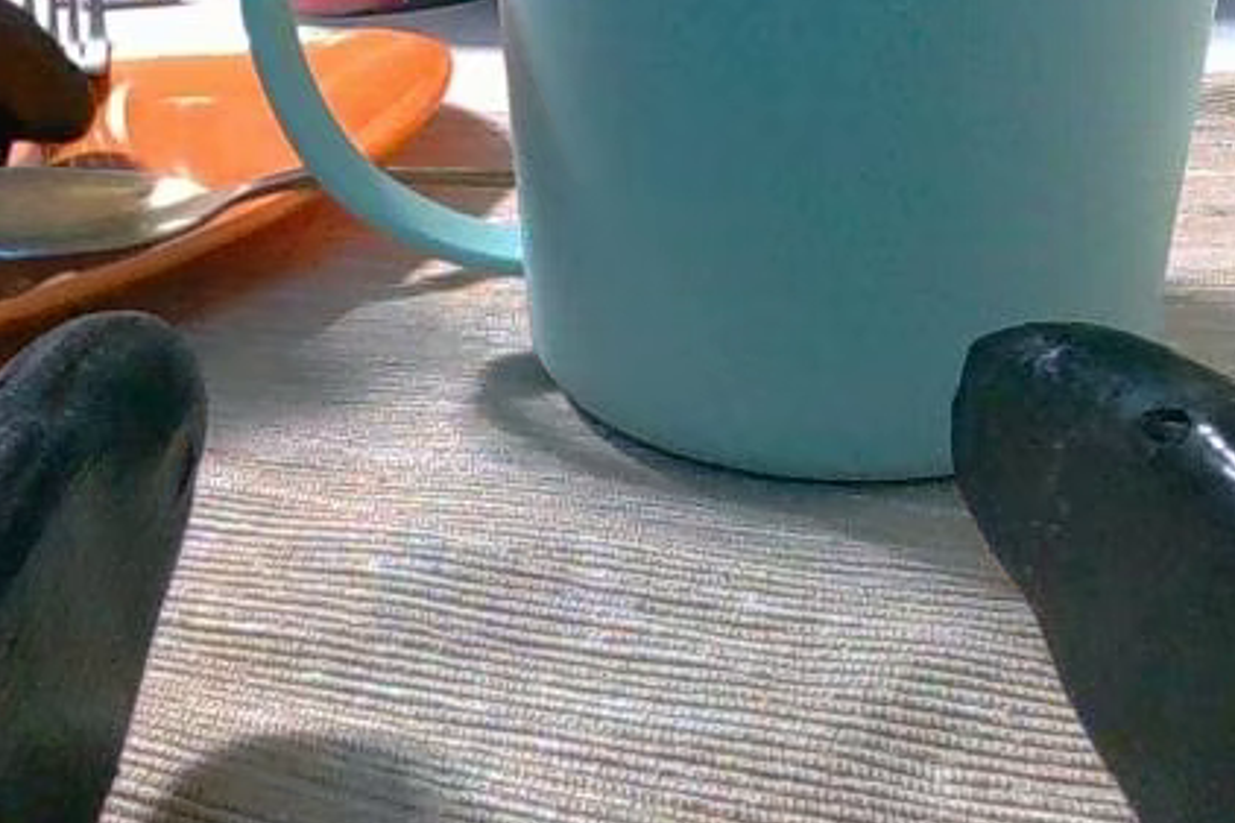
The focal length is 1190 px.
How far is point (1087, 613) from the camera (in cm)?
8.2
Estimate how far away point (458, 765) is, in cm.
9.5
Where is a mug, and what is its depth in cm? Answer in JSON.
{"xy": [867, 13], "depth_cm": 10.2}
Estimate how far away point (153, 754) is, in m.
0.100
